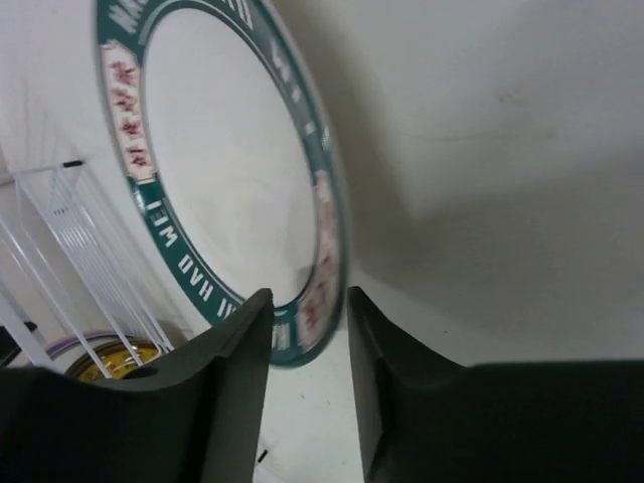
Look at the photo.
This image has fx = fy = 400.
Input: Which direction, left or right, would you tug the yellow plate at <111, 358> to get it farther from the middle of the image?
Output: left
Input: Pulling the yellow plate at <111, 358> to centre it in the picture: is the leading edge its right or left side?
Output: right
